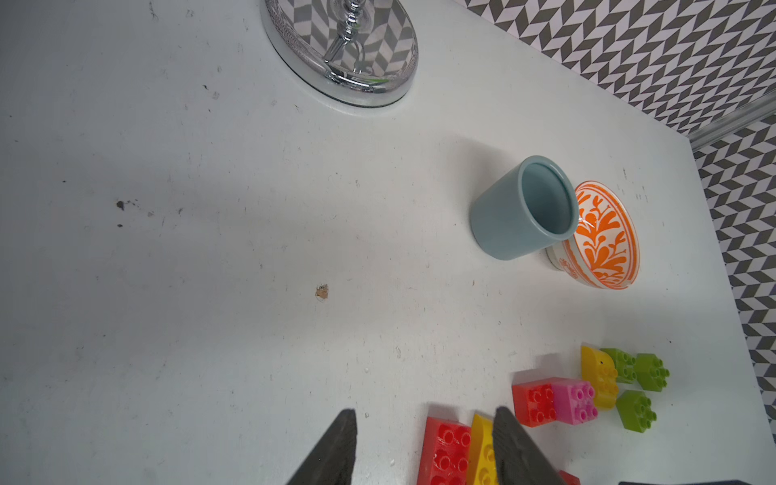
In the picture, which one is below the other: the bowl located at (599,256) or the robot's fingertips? In the picture, the robot's fingertips are below the bowl located at (599,256).
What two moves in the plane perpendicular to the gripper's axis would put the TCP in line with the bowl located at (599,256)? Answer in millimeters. It's 232mm to the right and 59mm down.
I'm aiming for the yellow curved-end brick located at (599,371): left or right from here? Right, no doubt.
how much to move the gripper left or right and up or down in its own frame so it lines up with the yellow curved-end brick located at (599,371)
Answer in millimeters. You'd move 208mm to the right and 151mm down.
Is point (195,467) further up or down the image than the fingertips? In the image, point (195,467) appears further down.
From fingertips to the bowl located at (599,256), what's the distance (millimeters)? The gap is 341mm.
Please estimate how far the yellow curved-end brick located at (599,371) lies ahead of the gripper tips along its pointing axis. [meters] It's 0.157m.
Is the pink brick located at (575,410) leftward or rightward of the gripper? Right, that's it.
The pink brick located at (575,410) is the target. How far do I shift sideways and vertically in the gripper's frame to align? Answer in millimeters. It's 149mm to the right and 139mm down.
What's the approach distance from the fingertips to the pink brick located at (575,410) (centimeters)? Approx. 10.3cm.
